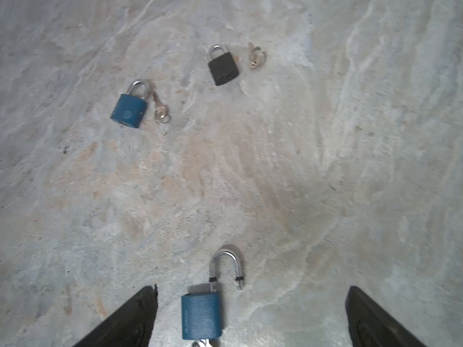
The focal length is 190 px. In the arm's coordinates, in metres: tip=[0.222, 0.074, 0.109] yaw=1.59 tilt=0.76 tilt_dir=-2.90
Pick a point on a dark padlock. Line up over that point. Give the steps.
Dark padlock: at (224, 70)
Going straight down, the gripper lands at: (265, 271)
Gap right in the picture ≈ -0.041 m
Gap up in the picture ≈ 0.214 m
Picture right, in the arm's axes = (cos(yaw), sin(yaw)) = (cos(1.59), sin(1.59)) = (-0.019, 1.000)
Picture up, in the arm's axes = (-sin(yaw), cos(yaw)) = (-1.000, -0.019)
Move = gap right × picture right + gap up × picture up = -0.041 × (-0.019, 1.000) + 0.214 × (-1.000, -0.019) = (-0.213, -0.045) m
Goal = tip + move = (0.222, 0.074) + (-0.213, -0.045) = (0.009, 0.029) m
Length of the move = √((-0.213)² + (-0.045)²) = 0.218 m
Lined up already (within 0.02 m)? 0.218 ≥ 0.02, so no
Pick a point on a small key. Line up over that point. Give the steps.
Small key: at (162, 118)
Going straight down, the gripper lands at: (265, 271)
Gap right in the picture ≈ -0.126 m
Gap up in the picture ≈ 0.170 m
Picture right, in the arm's axes = (cos(yaw), sin(yaw)) = (cos(1.59), sin(1.59)) = (-0.019, 1.000)
Picture up, in the arm's axes = (-sin(yaw), cos(yaw)) = (-1.000, -0.019)
Move = gap right × picture right + gap up × picture up = -0.126 × (-0.019, 1.000) + 0.170 × (-1.000, -0.019) = (-0.168, -0.129) m
Goal = tip + move = (0.222, 0.074) + (-0.168, -0.129) = (0.054, -0.055) m
Length of the move = √((-0.168)² + (-0.129)²) = 0.212 m
Lined up already (within 0.02 m)? 0.212 ≥ 0.02, so no
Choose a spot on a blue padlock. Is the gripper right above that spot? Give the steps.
Blue padlock: at (127, 113)
Going straight down, the gripper lands at: (265, 271)
Gap right in the picture ≈ -0.165 m
Gap up in the picture ≈ 0.173 m
Picture right, in the arm's axes = (cos(yaw), sin(yaw)) = (cos(1.59), sin(1.59)) = (-0.019, 1.000)
Picture up, in the arm's axes = (-sin(yaw), cos(yaw)) = (-1.000, -0.019)
Move = gap right × picture right + gap up × picture up = -0.165 × (-0.019, 1.000) + 0.173 × (-1.000, -0.019) = (-0.170, -0.168) m
Goal = tip + move = (0.222, 0.074) + (-0.170, -0.168) = (0.052, -0.094) m
Length of the move = √((-0.170)² + (-0.168)²) = 0.239 m
Lined up (within 0.02 m)? 0.239 ≥ 0.02, so no
